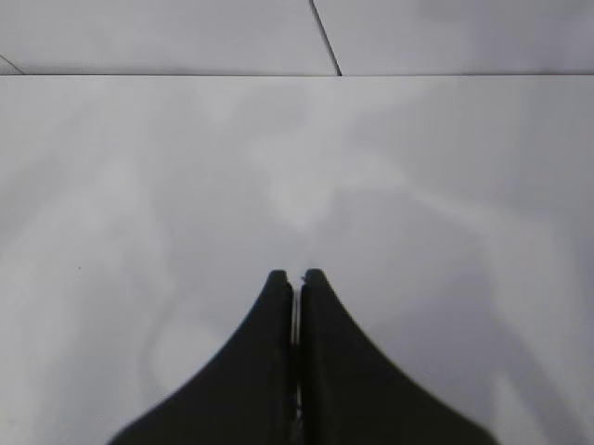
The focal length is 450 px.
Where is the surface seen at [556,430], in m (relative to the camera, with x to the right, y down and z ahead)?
(0.123, 0.107, 0.219)

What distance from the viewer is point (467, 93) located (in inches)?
13.04

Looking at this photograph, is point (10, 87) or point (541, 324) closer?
point (541, 324)

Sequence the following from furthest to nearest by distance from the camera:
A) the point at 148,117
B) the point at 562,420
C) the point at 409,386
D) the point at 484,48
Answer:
the point at 148,117 → the point at 484,48 → the point at 562,420 → the point at 409,386

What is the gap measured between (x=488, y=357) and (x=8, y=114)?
1.719ft

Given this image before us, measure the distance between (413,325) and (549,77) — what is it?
0.20 meters

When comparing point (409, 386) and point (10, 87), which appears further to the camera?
point (10, 87)

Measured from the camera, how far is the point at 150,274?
34.7cm

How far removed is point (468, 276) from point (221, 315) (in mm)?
161

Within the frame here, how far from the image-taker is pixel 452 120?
325 millimetres

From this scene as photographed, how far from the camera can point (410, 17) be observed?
303 mm

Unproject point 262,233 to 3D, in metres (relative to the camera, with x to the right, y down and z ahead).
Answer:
(-0.027, 0.020, 0.330)

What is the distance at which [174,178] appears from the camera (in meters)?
0.38

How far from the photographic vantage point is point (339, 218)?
31.5 centimetres

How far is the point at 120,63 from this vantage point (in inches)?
18.02

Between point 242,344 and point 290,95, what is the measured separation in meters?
0.32

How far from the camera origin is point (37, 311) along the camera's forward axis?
0.37m

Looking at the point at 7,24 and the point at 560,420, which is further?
the point at 7,24

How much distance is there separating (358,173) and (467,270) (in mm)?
102

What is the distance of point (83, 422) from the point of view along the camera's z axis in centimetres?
31.9

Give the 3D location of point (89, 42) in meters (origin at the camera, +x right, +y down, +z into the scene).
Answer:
(-0.199, -0.156, 0.436)

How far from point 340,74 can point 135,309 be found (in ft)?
0.81

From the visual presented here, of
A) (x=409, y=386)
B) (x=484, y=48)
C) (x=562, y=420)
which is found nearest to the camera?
(x=409, y=386)
